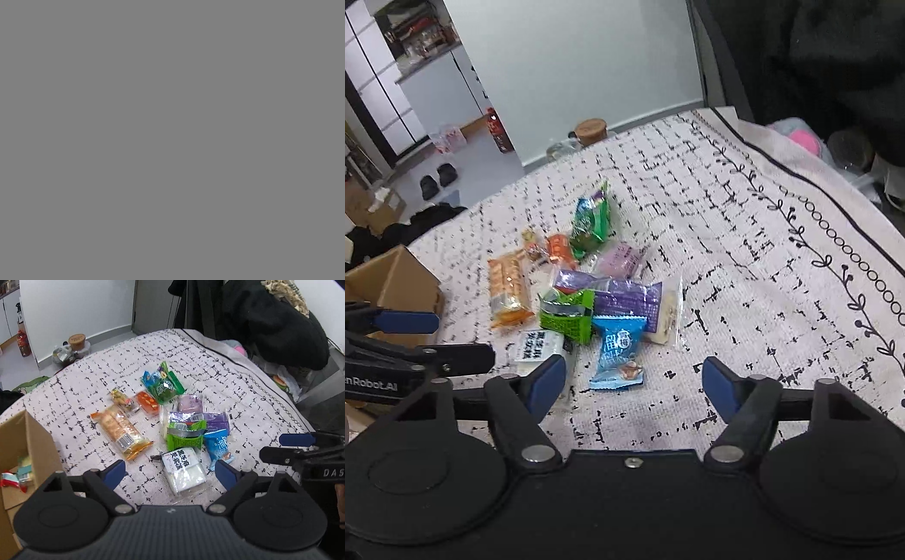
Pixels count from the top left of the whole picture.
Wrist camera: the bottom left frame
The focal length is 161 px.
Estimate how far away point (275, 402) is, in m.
0.329
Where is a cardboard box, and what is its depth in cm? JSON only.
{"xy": [33, 443], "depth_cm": 13.3}
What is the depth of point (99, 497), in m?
0.066
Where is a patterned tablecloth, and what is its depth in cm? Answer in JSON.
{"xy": [216, 366], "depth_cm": 37.0}
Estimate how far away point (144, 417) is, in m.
0.277
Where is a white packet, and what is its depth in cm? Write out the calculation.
Pixel: (185, 469)
Edge pixels: (165, 476), (200, 463)
Span in pixels = √((200 - 165)² + (476 - 463)²) = 37 px
Physical span ≈ 5.2 cm
Distance from the camera = focal length · physical span / span in pixels = 161 · 5.2 / 37 = 22.6 cm
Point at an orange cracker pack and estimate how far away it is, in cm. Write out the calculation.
Pixel: (123, 432)
Edge pixels: (110, 439), (131, 422)
Span in pixels = √((131 - 110)² + (439 - 422)²) = 27 px
Physical span ≈ 4.0 cm
Distance from the camera = focal length · physical span / span in pixels = 161 · 4.0 / 27 = 23.9 cm
